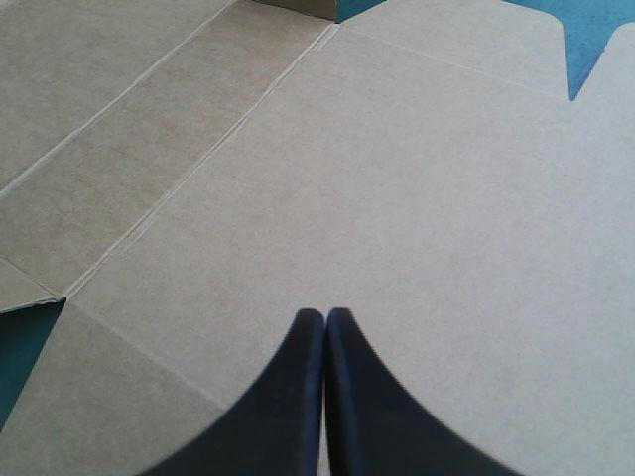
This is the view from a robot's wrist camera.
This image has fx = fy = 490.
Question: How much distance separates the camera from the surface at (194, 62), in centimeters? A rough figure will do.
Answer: I'd estimate 38 centimeters.

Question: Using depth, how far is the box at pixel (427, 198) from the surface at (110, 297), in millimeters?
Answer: My estimate is 187 millimeters.

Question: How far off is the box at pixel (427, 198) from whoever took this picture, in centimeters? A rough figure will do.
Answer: Close to 29 centimeters.

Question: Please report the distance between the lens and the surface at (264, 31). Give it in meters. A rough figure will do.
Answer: The depth is 0.39 meters.

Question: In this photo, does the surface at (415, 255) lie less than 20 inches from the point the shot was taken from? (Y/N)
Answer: Y.

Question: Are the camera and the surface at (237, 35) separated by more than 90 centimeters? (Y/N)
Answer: N.

